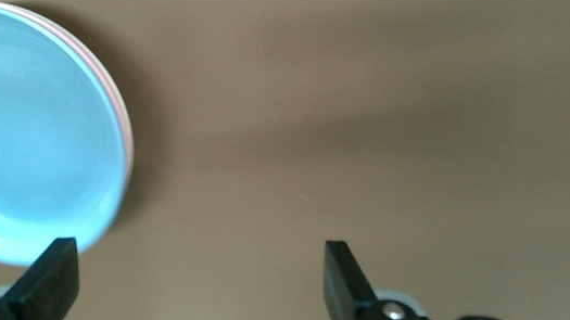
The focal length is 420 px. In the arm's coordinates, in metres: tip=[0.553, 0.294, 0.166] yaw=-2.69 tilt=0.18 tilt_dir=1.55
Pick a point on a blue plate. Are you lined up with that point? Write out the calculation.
Blue plate: at (9, 148)
Going straight down, the gripper lands at: (234, 117)
Error right in the image ~ -0.179 m
Error up in the image ~ -0.025 m
Image right, in the arm's axes = (cos(yaw), sin(yaw)) = (cos(-2.69), sin(-2.69)) = (-0.900, -0.436)
Image up, in the arm's axes = (-sin(yaw), cos(yaw)) = (0.436, -0.900)
Move = error right * image right + error up * image up = -0.179 * (-0.900, -0.436) + (-0.025) * (0.436, -0.900) = (0.150, 0.101) m
New position = tip + move = (0.553, 0.294) + (0.150, 0.101) = (0.703, 0.395) m
Distance to move = sqrt(0.150**2 + 0.101**2) = 0.181 m
Lined up (within 0.02 m)? 0.181 >= 0.02, so no
